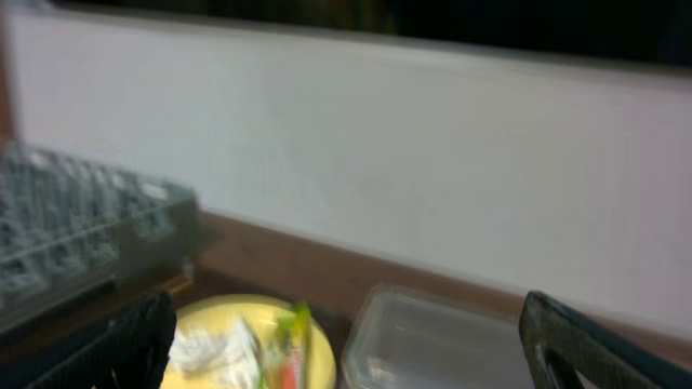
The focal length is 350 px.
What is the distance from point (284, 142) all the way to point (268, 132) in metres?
0.038

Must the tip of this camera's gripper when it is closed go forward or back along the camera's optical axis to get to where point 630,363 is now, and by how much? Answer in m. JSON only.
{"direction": "back", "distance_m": 0.036}

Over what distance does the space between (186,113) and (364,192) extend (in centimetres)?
40.5

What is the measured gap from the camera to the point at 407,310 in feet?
1.152

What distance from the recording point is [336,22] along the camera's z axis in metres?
0.616

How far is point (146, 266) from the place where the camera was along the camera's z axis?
18.63 inches

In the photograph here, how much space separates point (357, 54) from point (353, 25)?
0.059 meters

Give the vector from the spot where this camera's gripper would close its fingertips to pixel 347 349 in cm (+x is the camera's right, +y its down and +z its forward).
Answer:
(0.6, 14.6, 30.9)

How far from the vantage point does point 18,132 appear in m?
0.874

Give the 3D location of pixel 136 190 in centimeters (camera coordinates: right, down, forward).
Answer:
(-35.9, -0.3, 60.8)

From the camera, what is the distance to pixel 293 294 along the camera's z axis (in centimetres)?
50.5

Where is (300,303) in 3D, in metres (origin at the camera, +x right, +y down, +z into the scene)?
(-0.057, 0.148, 0.469)

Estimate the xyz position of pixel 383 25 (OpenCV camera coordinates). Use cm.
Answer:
(6.9, -28.5, 59.5)

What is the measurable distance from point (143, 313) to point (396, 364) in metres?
0.348

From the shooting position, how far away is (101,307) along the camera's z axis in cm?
40.4

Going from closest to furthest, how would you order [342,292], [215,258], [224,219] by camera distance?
1. [342,292]
2. [215,258]
3. [224,219]

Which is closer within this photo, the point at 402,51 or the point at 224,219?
the point at 402,51

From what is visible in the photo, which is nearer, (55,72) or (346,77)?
(346,77)

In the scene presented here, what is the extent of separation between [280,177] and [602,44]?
56.0 cm

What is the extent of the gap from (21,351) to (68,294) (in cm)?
6.1

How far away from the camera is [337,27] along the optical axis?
2.028 ft

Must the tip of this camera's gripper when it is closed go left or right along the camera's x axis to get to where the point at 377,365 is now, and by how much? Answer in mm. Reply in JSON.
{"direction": "right", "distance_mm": 38}

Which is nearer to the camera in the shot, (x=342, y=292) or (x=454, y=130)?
(x=342, y=292)

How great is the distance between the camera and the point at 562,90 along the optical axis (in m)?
0.516

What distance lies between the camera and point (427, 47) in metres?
0.572

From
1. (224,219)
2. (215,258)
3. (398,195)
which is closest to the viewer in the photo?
(215,258)

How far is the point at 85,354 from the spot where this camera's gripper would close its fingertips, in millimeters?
57
